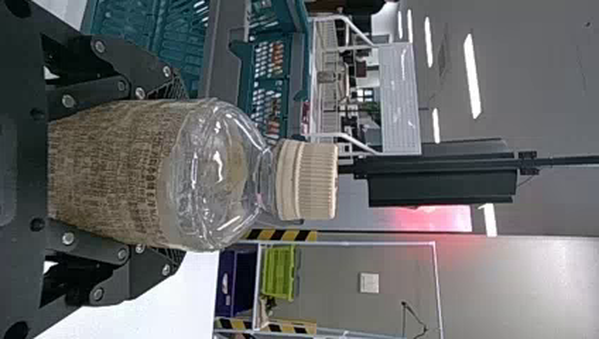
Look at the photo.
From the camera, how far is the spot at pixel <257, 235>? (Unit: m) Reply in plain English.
Somewhere near 2.38 m.
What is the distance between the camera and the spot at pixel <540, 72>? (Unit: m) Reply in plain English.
2.74 m from the camera.
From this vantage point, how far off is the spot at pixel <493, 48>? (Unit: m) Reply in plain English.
Roughly 3.72 m.
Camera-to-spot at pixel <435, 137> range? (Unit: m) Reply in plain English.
Somewhere near 6.31 m.
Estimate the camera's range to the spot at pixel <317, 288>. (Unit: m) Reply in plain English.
Roughly 2.20 m from the viewpoint.
